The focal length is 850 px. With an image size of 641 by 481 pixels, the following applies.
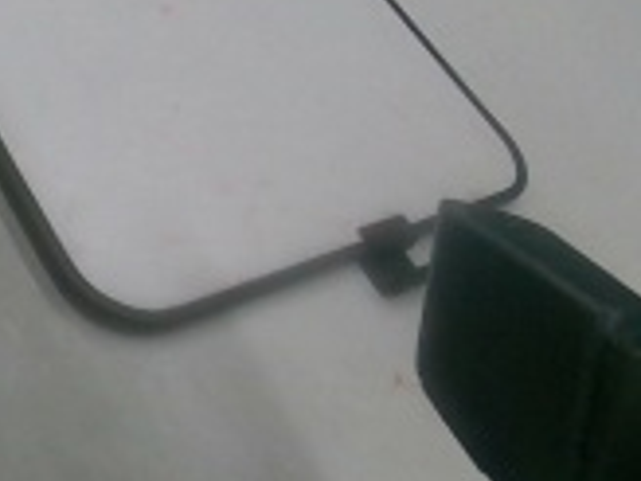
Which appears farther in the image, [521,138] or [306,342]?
[521,138]

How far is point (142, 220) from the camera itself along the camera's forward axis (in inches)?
7.18

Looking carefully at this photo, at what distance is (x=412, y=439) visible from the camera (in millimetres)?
193

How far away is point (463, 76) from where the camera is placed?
29.4 centimetres

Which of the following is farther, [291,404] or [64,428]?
[291,404]

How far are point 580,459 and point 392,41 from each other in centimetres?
21.0

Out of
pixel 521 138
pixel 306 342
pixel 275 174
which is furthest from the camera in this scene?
pixel 521 138

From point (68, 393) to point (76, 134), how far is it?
6.2 centimetres

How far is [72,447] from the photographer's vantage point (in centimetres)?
14.9

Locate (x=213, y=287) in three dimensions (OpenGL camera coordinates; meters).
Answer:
(-0.023, -0.010, -0.183)

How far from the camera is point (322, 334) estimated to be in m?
0.197

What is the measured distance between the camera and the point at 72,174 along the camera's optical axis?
18.0 centimetres

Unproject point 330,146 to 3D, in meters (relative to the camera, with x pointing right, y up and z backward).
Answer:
(0.002, 0.025, -0.231)

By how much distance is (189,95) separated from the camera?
21.4 cm

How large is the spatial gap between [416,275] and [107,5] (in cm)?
10.5

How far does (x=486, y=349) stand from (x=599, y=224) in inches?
7.77

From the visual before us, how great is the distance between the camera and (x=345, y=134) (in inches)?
9.34

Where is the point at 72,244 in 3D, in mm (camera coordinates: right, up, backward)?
(-51, -1, -169)

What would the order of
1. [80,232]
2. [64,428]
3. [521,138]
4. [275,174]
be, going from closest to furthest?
[64,428], [80,232], [275,174], [521,138]

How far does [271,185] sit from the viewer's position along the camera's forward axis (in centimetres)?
21.1

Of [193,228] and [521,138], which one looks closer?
[193,228]

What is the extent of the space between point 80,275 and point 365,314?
0.237ft

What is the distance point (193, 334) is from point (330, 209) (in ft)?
0.182
